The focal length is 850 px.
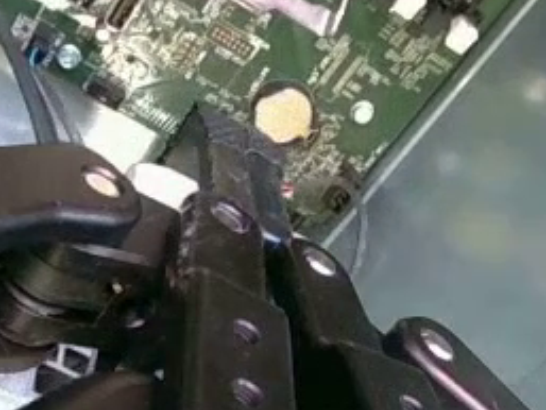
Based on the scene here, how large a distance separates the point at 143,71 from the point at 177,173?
0.443ft

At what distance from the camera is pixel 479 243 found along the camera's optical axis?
0.24 meters

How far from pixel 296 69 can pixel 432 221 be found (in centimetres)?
6.8

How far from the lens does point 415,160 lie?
0.29 metres

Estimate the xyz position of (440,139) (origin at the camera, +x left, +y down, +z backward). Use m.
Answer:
(-0.053, -0.021, -0.282)

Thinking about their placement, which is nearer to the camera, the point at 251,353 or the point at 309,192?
the point at 251,353

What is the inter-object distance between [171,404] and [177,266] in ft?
0.10

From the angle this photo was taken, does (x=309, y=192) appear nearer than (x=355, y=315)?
No

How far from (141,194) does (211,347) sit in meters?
0.05

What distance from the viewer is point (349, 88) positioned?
0.29 meters

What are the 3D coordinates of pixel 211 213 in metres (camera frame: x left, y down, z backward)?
(0.009, 0.001, -0.123)

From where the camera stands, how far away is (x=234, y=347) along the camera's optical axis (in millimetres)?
88

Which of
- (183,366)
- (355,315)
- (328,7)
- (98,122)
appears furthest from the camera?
(98,122)

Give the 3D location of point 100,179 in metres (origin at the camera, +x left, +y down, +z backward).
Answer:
(0.024, -0.004, -0.115)

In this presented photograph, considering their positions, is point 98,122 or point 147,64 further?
point 98,122

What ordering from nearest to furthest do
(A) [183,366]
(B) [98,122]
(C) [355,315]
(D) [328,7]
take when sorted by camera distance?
(A) [183,366] → (C) [355,315] → (D) [328,7] → (B) [98,122]

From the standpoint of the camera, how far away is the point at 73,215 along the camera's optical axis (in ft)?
0.34

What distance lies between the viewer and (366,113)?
0.965 feet

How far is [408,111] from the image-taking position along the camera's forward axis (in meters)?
0.30

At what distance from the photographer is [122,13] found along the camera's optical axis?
0.26 m

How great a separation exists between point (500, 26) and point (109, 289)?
0.674 ft

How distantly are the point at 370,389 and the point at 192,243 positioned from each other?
0.03 m

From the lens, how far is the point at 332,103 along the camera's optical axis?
0.29m
